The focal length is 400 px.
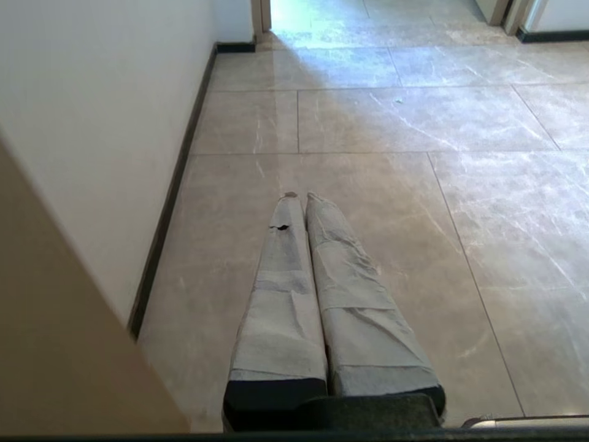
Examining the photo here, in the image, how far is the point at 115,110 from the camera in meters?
0.775

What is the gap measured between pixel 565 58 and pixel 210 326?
5.907 ft

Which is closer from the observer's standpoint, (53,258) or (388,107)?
(53,258)

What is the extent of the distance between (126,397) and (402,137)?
1160mm

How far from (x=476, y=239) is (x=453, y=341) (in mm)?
307

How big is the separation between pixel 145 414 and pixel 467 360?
62.6 cm

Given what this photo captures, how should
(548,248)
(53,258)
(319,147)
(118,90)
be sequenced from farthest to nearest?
1. (319,147)
2. (548,248)
3. (118,90)
4. (53,258)

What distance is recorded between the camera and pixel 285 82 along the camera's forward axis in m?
1.614

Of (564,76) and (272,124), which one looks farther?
(564,76)

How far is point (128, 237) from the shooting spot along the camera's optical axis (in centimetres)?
83.2

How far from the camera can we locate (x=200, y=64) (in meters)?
1.505

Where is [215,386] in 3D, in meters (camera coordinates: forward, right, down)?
(0.767, -0.157, 0.324)

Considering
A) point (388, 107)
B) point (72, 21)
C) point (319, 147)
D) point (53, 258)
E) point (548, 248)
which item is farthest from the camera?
point (388, 107)

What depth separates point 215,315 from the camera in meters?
0.876

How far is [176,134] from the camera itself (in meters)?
1.192

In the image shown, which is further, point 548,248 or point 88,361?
point 548,248

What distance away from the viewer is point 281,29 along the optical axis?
1.998 metres

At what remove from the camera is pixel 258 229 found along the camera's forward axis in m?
1.056

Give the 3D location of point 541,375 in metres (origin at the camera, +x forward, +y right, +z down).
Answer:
(0.793, 0.474, 0.298)

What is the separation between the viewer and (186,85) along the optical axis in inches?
51.46

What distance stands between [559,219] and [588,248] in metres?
0.101

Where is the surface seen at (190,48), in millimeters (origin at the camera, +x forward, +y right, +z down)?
(1363, -362, -597)

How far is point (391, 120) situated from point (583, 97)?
2.344 feet
